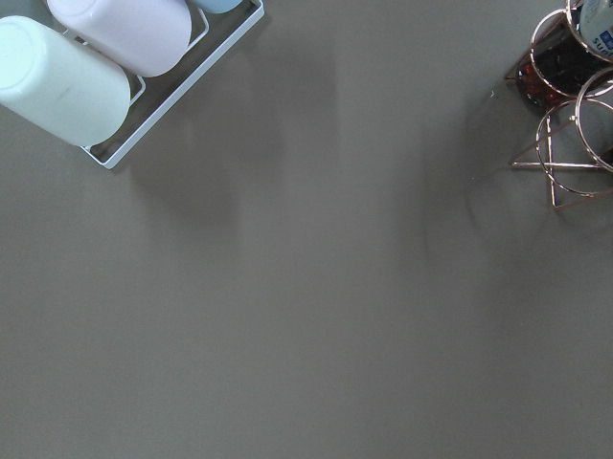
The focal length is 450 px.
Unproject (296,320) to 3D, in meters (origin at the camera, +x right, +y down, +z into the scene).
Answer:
(-0.010, 0.084, 0.420)

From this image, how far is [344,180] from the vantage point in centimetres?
43.9

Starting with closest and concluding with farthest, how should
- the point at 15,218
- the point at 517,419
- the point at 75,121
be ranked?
1. the point at 75,121
2. the point at 517,419
3. the point at 15,218

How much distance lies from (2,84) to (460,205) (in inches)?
15.06

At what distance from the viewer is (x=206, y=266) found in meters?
0.428

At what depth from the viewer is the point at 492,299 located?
0.422 meters

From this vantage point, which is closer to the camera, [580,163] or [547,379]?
[547,379]

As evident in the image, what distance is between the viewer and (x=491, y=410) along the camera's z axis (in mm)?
407

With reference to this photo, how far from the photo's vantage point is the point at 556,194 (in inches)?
17.15

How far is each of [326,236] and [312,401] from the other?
15.3 cm

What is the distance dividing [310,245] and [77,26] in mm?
256

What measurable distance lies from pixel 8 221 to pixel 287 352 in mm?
302

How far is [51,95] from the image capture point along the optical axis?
299 millimetres

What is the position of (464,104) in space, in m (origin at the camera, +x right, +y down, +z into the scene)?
(0.158, -0.129, 0.449)

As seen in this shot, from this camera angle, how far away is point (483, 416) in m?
0.406

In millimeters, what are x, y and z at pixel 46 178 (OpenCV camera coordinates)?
(-259, -53, 441)

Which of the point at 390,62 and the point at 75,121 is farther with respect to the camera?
the point at 390,62

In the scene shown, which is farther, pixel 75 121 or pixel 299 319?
pixel 299 319

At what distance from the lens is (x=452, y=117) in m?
0.448

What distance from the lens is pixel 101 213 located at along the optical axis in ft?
1.430

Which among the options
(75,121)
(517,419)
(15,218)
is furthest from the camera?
(15,218)

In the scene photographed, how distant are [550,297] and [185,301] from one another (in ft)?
1.135

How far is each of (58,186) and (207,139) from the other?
15.4 centimetres
